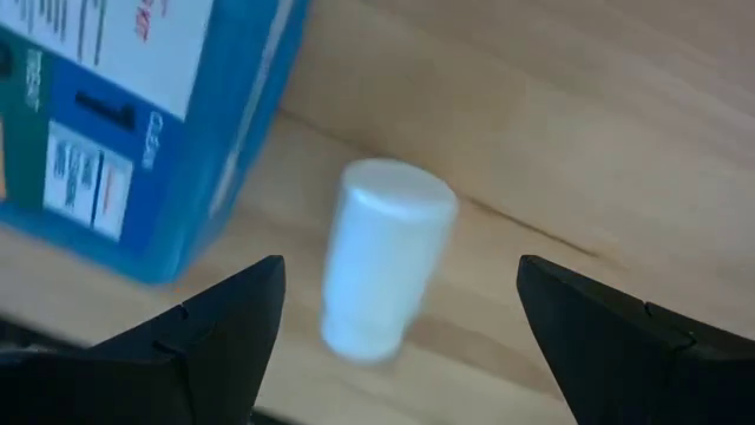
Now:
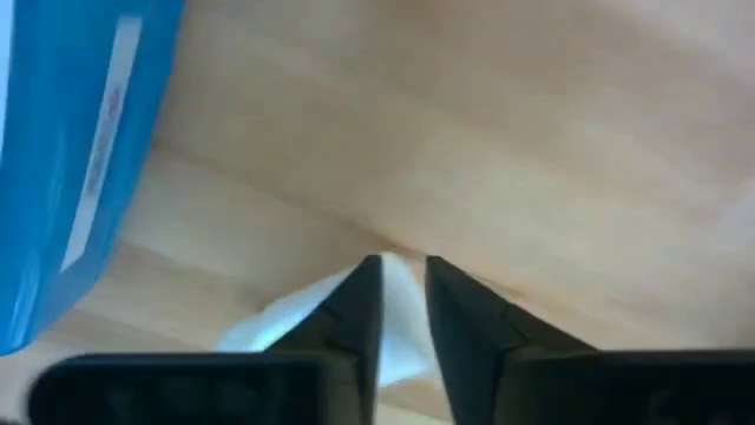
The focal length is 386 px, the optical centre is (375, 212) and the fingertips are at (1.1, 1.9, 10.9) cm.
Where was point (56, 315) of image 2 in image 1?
[195, 256]
